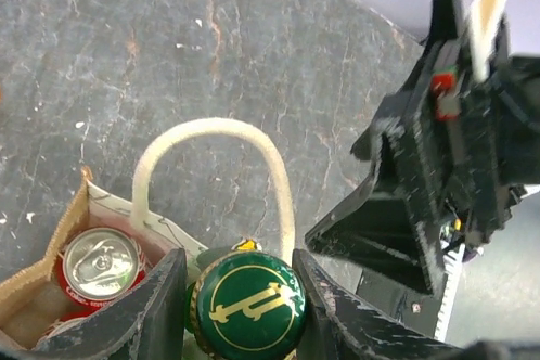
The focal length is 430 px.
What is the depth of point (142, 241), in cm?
33.1
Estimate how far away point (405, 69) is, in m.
0.630
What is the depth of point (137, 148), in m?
0.468
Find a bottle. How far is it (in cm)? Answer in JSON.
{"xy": [245, 299], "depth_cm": 10.2}
